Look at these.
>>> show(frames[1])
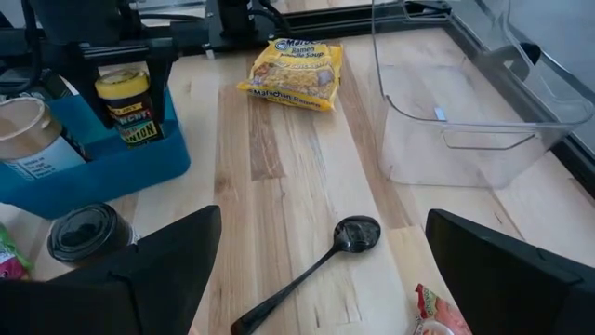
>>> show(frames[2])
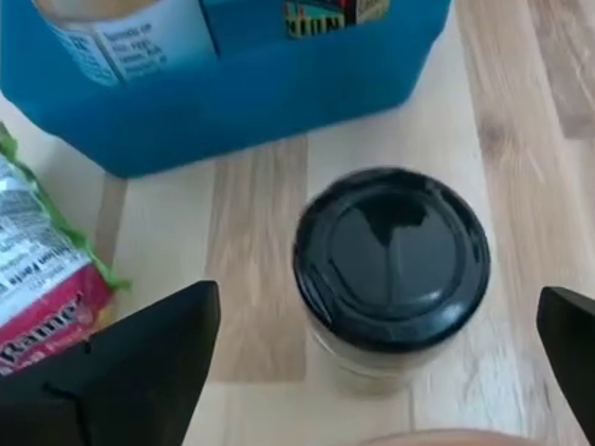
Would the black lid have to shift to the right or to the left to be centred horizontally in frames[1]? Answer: Right.
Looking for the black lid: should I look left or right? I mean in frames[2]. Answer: Right.
